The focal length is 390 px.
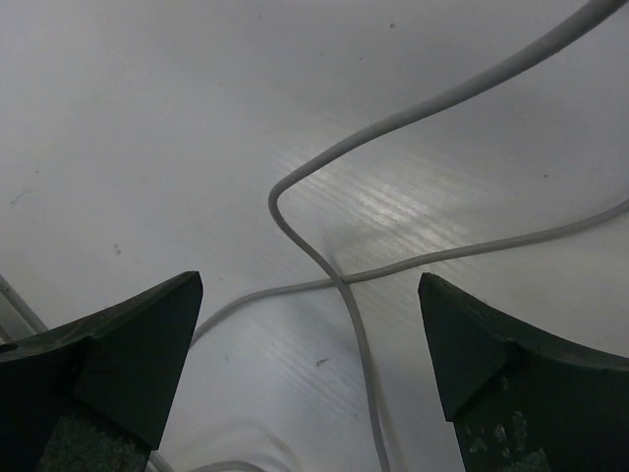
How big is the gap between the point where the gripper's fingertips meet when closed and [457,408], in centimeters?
6.7

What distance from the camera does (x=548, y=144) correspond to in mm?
167

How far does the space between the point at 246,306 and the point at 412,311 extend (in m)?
0.092

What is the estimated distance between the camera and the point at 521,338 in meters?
0.083

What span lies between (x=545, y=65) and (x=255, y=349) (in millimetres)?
199

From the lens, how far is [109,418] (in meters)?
0.088

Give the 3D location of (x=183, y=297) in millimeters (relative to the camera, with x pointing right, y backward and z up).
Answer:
(-48, -132, -22)

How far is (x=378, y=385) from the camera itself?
18.3 centimetres

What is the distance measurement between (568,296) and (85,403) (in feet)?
0.556

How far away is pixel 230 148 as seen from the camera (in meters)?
0.234

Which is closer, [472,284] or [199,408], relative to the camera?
[472,284]

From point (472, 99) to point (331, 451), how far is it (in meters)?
0.183

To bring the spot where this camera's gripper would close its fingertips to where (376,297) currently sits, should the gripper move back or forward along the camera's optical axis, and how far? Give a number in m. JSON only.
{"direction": "forward", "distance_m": 0.039}

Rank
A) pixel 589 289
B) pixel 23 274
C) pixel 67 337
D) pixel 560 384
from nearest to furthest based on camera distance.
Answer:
pixel 560 384 → pixel 67 337 → pixel 589 289 → pixel 23 274

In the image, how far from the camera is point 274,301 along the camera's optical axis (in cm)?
20.9

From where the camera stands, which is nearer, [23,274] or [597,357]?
[597,357]

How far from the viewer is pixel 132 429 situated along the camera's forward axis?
0.098m

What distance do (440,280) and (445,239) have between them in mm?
50

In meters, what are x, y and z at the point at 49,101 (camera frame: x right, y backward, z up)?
(-0.224, -0.312, 0.108)

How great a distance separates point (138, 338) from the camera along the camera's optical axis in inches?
3.97

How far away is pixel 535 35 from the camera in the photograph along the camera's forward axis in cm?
17.4

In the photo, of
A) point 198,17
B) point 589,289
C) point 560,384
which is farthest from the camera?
point 198,17

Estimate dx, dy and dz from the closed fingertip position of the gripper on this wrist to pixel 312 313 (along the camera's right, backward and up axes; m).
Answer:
(0.000, -0.051, -0.022)

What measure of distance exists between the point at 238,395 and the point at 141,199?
14.4 centimetres

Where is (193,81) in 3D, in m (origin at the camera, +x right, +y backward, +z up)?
(-0.086, -0.253, 0.100)

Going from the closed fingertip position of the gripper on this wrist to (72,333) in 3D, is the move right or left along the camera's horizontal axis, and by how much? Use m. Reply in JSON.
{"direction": "left", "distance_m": 0.051}

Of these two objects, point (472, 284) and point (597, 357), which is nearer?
point (597, 357)
